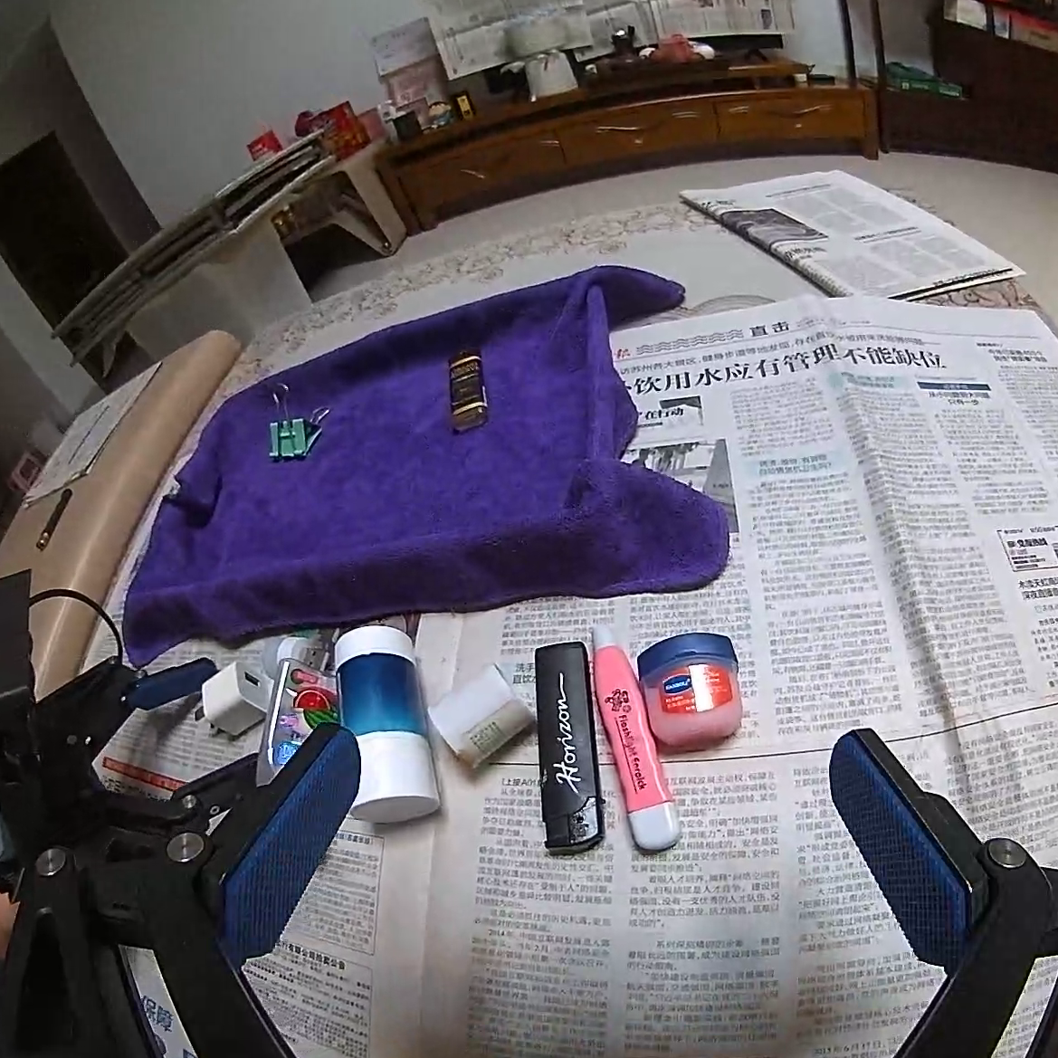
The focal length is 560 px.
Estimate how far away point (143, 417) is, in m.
0.444
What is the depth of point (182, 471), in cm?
33.7
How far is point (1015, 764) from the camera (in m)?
0.150
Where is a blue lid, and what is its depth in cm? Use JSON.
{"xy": [691, 645], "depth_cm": 19.3}
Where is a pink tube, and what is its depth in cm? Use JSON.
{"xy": [651, 805], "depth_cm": 17.4}
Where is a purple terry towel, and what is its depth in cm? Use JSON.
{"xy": [399, 514], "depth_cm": 29.0}
